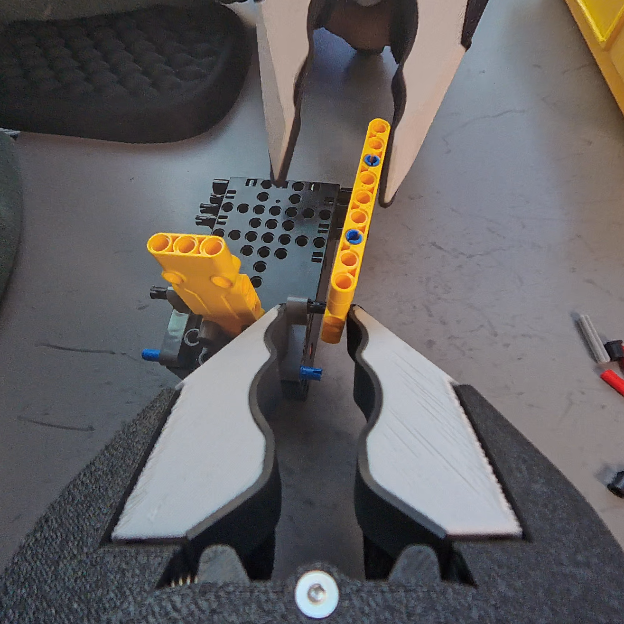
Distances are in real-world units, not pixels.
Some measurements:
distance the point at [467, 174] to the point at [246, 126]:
5.5in.
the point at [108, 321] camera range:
7.7in.
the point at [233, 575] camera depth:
2.1in.
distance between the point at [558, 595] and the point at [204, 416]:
2.8in.
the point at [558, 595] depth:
2.0in.
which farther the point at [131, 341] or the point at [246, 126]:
The point at [246, 126].
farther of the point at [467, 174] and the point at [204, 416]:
The point at [467, 174].
